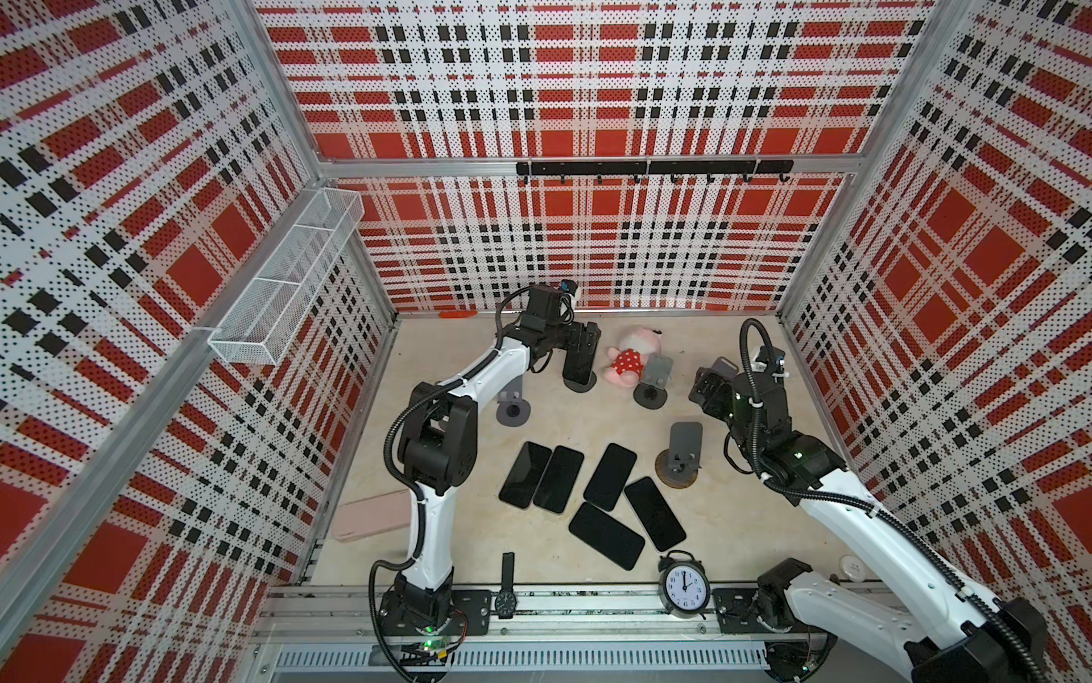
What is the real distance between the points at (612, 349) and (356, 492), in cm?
68.4
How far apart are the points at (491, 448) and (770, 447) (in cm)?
61.4
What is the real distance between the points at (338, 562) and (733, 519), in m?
0.802
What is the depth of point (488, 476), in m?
0.917
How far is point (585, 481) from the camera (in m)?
0.909
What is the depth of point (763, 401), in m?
0.547
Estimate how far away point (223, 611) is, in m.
0.674
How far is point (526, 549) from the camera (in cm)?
81.4
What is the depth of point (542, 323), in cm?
76.9
